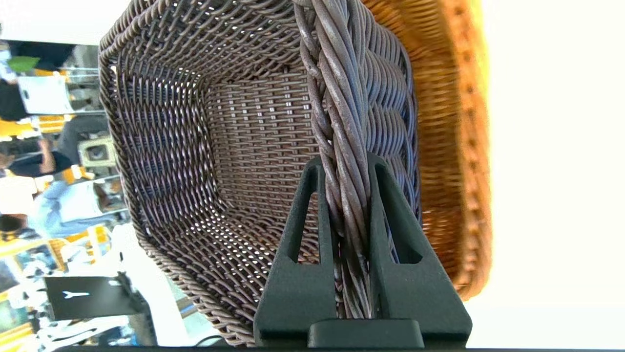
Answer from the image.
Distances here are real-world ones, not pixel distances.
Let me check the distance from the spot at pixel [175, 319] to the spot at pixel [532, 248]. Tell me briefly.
About 38.6 inches.
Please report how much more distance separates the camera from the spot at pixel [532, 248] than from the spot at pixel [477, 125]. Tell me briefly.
It's 3.6 inches farther away.
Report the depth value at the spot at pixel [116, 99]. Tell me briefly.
It's roughly 11.3 inches from the lens.
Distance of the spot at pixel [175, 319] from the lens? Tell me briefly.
Approximately 37.0 inches.
